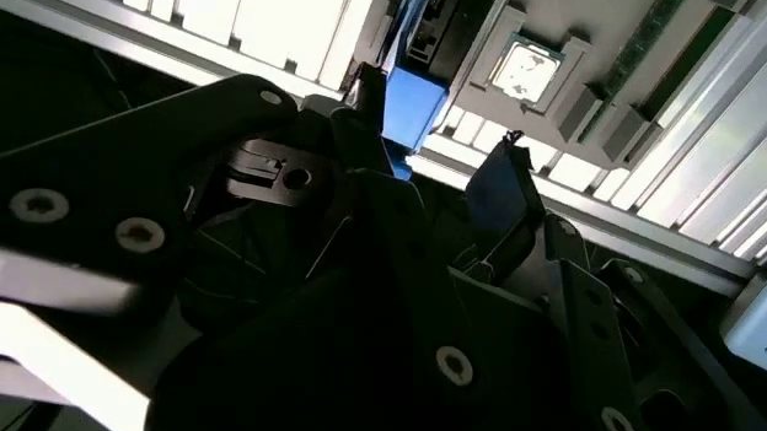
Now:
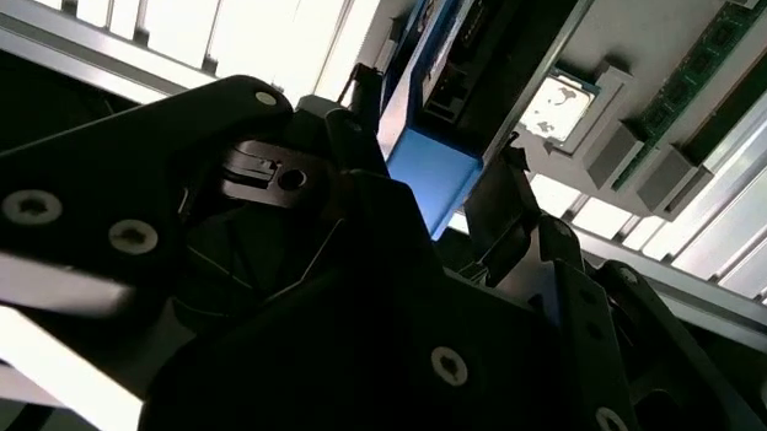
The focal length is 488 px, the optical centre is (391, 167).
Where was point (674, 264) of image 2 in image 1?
[639, 214]
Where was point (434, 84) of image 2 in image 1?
[413, 35]
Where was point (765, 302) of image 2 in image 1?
[721, 248]
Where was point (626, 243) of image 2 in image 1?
[596, 195]
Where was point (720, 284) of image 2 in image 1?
[681, 231]
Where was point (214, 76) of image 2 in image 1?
[238, 52]
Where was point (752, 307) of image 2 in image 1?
[711, 252]
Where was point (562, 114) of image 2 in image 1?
[533, 78]
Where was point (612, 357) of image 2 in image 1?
on the gripper
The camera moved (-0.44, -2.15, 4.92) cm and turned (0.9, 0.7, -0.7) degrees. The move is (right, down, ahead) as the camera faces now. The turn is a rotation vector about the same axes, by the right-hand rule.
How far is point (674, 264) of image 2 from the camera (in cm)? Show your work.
Match in image 1: (639, 214)
Lens distortion: small
Without the rotation = (639, 214) rotated by (-0.9, -0.7, 0.7) degrees = (631, 224)
Disparity in x = 631 - 674 = -43 px
Pixels from centre = 631 - 391 = 240 px
Depth = (focal length * move right - pixels from centre * move ahead) / disparity = (488 * (-0.44) - 240 * 4.92) / (-43) = (-214.72 - 1180.8) / (-43) = -1395.52 / (-43) = 32.5 cm
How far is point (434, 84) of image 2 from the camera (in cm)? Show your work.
Match in image 1: (413, 35)
Lens distortion: small
Without the rotation = (413, 35) rotated by (-0.9, -0.7, 0.7) degrees = (409, 43)
Disparity in y = 43 - 84 = -41 px
Pixels from centre = 43 - 167 = -124 px
Depth = (focal length * move down - pixels from centre * move ahead) / disparity = (488 * (-2.15) - (-124) * 4.92) / (-41) = (-1049.2 - (-610.08)) / (-41) = -439.12 / (-41) = 10.7 cm
